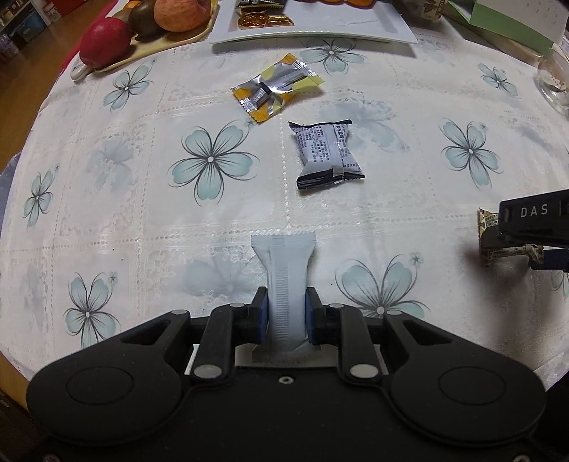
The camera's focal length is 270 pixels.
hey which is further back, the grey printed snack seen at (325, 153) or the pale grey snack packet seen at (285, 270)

grey printed snack

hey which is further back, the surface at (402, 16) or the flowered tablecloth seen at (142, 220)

surface at (402, 16)

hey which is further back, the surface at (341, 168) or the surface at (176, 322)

surface at (341, 168)

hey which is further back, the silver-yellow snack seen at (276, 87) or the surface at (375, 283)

silver-yellow snack seen at (276, 87)

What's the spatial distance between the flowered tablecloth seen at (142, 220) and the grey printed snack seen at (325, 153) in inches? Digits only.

6.3

